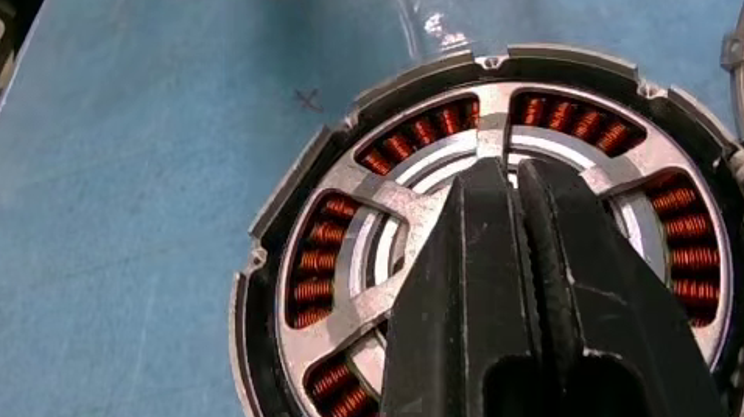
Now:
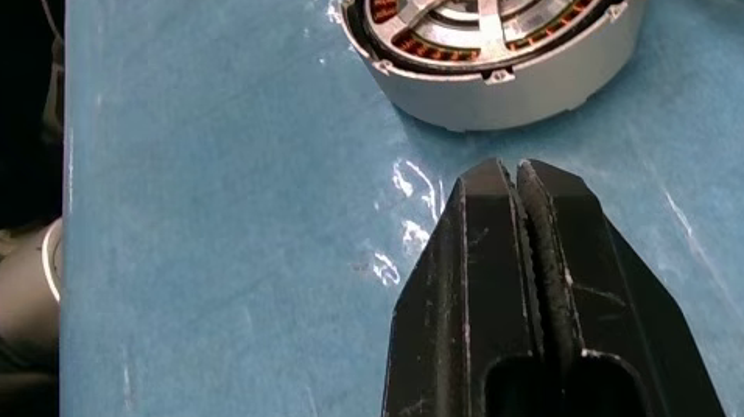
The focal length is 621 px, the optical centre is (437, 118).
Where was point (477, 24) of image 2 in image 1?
hidden
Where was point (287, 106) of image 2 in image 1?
[173, 309]
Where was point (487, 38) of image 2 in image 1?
hidden
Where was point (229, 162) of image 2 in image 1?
[70, 375]
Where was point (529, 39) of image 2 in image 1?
out of view
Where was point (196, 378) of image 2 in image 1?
out of view
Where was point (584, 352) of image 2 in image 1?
on the gripper
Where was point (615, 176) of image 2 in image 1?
out of view
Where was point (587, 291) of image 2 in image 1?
on the gripper
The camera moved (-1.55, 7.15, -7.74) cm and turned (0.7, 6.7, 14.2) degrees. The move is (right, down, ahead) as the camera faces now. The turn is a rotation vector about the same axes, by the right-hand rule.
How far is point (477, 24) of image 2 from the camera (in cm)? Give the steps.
In image 1: hidden, so can't triangulate
Depth by eye: about 17.6 cm
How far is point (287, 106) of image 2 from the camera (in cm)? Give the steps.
In image 1: (173, 309)
Lens distortion: small
Without the rotation = (173, 309) rotated by (-0.7, -6.7, -14.2) degrees = (142, 400)
Disparity in y = 400 - 106 = 294 px
Pixels from centre = 400 - 118 = 282 px
Depth = (focal length * move down - pixels from centre * move ahead) / disparity = (621 * 7.15 - 282 * (-7.74)) / 294 = (4440.15 - (-2182.68)) / 294 = 6622.83 / 294 = 22.5 cm
